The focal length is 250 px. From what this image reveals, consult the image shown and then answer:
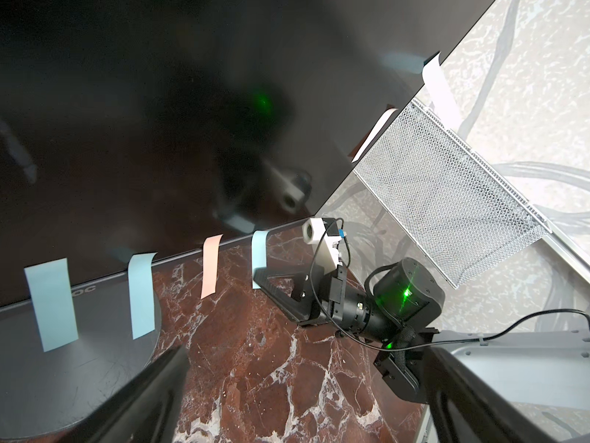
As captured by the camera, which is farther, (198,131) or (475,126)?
(475,126)

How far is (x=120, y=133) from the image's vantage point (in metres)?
0.128

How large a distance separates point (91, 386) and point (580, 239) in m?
0.788

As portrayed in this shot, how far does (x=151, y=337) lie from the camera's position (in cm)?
35.3

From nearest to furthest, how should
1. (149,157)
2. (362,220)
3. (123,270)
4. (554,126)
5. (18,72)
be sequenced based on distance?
(18,72)
(149,157)
(123,270)
(554,126)
(362,220)

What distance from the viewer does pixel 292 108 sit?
7.31 inches

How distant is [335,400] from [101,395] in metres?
0.346

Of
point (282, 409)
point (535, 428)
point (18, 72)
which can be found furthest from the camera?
point (282, 409)

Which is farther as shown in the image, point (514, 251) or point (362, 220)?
point (362, 220)

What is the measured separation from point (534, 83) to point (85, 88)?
2.139 feet

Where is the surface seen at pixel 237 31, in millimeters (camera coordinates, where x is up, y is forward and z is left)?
(86, 121, 28)

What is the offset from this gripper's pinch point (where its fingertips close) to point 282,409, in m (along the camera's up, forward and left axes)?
(-0.224, 0.293, 0.022)

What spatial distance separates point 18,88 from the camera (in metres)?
0.094

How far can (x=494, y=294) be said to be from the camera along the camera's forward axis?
53.6cm

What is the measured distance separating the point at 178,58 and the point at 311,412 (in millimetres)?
472

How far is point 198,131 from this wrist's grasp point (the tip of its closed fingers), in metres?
0.133

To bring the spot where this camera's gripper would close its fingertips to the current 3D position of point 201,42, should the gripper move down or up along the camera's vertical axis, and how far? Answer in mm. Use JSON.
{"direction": "up", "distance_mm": 128}

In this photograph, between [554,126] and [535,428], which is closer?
[535,428]

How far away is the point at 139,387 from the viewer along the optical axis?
74 millimetres

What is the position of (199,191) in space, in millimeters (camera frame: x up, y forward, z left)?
(22, 198, 75)

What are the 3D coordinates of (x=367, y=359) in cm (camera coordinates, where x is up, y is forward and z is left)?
(-27.6, 52.7, -15.6)

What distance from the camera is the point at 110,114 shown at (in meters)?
0.118

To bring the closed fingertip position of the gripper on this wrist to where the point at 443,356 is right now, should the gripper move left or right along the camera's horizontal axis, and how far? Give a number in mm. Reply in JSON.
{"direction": "right", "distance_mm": 47}

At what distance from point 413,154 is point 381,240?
0.228 metres

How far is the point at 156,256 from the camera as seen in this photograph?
0.762 feet

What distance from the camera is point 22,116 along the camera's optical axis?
0.101 meters

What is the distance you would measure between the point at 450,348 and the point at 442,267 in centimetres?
31.5
